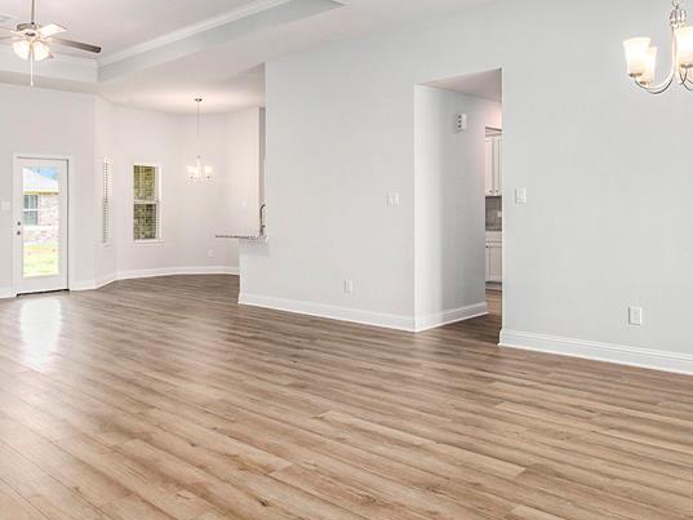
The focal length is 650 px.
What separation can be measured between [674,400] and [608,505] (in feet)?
6.01

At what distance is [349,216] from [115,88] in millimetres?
4363

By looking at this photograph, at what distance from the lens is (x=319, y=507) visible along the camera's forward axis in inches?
107

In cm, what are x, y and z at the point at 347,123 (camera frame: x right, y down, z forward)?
(-1, -149, 694)

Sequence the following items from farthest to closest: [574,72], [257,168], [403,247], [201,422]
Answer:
[257,168]
[403,247]
[574,72]
[201,422]

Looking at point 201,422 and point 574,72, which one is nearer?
point 201,422

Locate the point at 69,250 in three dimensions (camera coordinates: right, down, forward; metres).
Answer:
(-4.16, -0.13, 9.27)

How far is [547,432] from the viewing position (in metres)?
3.75

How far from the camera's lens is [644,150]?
5161 millimetres

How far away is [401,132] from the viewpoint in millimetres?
6526

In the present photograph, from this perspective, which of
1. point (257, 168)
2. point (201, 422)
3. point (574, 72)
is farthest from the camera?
point (257, 168)

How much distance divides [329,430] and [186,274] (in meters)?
8.69

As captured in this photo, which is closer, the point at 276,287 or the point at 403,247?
the point at 403,247

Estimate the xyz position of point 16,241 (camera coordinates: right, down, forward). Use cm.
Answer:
(-464, -25, 860)

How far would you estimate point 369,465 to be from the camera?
319 centimetres

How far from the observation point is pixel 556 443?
3596 mm

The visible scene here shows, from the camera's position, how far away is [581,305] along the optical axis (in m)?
5.57

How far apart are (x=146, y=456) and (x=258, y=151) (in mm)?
8848

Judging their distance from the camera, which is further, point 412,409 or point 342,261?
point 342,261

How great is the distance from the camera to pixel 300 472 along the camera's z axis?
121 inches

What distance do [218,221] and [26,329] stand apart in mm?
6177

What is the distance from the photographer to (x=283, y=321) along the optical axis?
276 inches

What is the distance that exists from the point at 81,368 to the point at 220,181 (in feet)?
25.1
